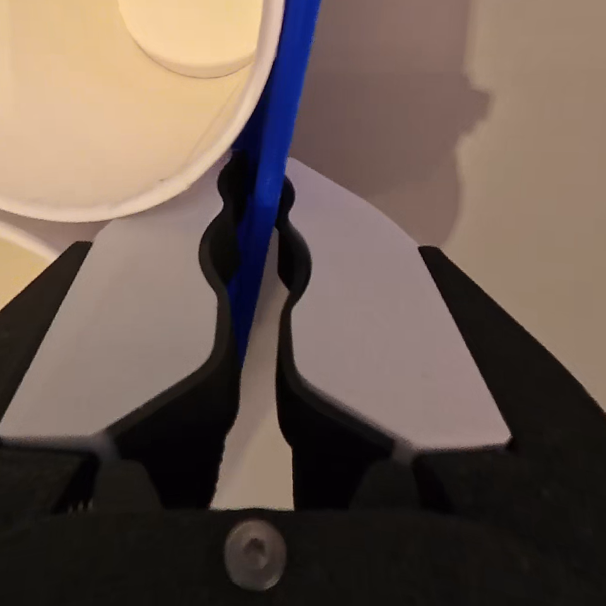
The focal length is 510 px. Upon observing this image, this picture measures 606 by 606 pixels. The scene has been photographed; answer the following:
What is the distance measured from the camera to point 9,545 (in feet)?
0.172

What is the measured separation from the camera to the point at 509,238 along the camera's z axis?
20.6 centimetres

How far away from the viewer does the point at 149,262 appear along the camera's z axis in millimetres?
88

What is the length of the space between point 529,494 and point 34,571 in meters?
0.053

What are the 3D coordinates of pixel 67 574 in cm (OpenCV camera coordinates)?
(-2.2, 2.4, 5.1)

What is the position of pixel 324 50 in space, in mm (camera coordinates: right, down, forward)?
(8, -94, 174)

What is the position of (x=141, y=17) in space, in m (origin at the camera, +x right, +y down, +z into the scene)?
(-0.054, -0.095, 0.149)

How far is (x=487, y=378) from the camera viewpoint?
0.251ft

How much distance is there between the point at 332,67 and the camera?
177mm

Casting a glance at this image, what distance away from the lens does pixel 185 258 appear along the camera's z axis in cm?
8.9

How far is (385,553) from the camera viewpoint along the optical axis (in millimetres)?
56

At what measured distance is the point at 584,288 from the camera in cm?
21.4

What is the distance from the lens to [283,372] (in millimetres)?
75
